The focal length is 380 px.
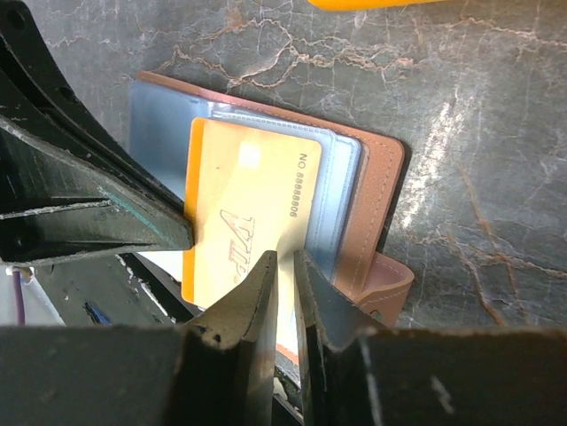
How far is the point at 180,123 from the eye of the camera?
0.636ft

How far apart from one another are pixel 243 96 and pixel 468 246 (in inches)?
4.50

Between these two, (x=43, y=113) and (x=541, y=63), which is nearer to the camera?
(x=541, y=63)

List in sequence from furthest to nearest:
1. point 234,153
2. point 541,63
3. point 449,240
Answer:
point 234,153 > point 449,240 > point 541,63

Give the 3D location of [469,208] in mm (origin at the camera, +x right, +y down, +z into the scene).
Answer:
(58, -2, 118)

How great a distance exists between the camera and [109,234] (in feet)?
0.54

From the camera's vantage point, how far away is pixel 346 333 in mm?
72

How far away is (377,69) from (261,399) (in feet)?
0.36

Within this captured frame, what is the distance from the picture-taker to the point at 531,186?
0.349 ft

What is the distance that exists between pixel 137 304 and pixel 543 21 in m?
0.26

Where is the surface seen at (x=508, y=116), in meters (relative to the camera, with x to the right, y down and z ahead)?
(0.065, -0.028, 0.108)

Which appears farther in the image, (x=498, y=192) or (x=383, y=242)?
(x=383, y=242)

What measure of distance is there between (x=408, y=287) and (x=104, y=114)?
0.23m

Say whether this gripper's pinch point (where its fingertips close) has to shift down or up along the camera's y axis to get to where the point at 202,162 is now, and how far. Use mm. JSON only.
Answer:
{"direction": "up", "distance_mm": 38}

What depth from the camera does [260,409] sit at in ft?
0.22

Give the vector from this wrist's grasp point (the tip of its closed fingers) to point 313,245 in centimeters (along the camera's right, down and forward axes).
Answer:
(1.0, -0.5, -0.2)

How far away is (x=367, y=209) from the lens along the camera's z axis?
0.14 meters

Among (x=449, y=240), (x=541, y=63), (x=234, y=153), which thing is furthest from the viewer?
(x=234, y=153)

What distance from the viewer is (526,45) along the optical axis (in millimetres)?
103

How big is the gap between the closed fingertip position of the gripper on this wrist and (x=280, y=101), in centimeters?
6.6

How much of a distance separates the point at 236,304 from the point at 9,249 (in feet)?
0.41

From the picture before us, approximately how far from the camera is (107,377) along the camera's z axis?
0.03 m

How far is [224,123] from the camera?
0.15 m

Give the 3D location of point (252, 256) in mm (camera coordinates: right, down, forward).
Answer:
(-13, 18, 160)

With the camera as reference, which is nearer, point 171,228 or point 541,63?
point 541,63

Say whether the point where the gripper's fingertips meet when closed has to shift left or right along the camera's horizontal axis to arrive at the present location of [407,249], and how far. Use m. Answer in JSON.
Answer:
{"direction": "right", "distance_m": 0.042}

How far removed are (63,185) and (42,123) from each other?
25 mm
